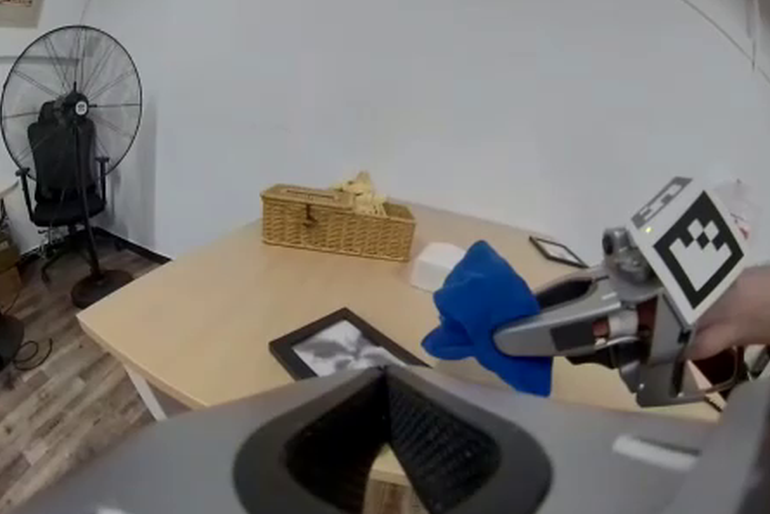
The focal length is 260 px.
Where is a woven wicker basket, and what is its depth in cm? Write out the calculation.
Position in the image: (298, 217)
Endpoints: (263, 211), (412, 232)
Apparent span = sqrt((412 - 263)^2 + (232 - 211)^2) = 150 px
Physical span ≈ 29.2 cm
Distance = focal length * physical span / apparent span = 260 * 29.2 / 150 = 50.6 cm
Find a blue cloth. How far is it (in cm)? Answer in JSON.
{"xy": [483, 293], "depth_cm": 19.3}
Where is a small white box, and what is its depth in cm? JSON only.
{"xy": [436, 260], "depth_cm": 42.3}
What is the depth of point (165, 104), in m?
1.170
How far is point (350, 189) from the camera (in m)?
1.039
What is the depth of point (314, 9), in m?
0.884
